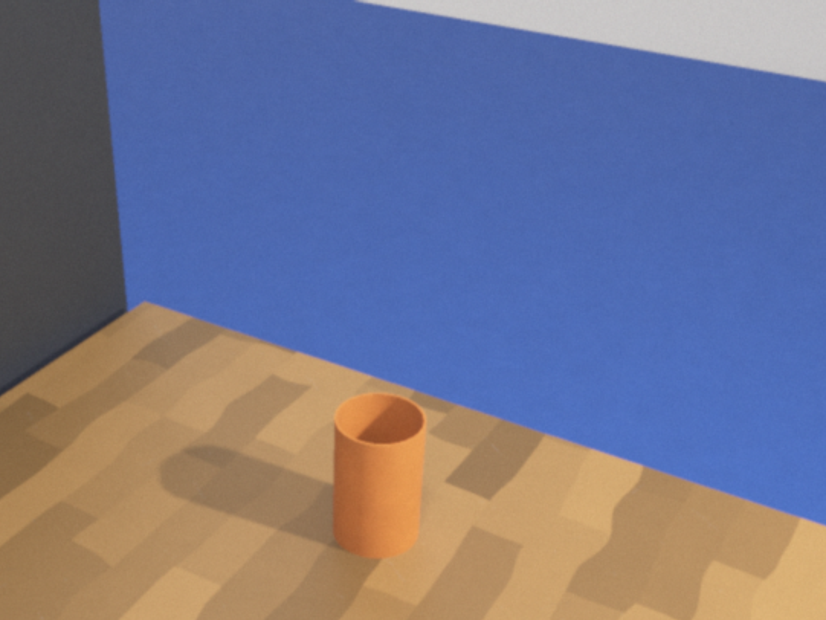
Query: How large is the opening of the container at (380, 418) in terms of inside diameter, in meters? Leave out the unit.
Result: 0.08
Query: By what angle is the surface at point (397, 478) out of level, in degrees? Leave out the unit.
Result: 90
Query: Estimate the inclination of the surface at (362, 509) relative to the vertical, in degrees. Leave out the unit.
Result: 0
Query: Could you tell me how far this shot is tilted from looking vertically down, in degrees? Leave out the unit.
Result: 60
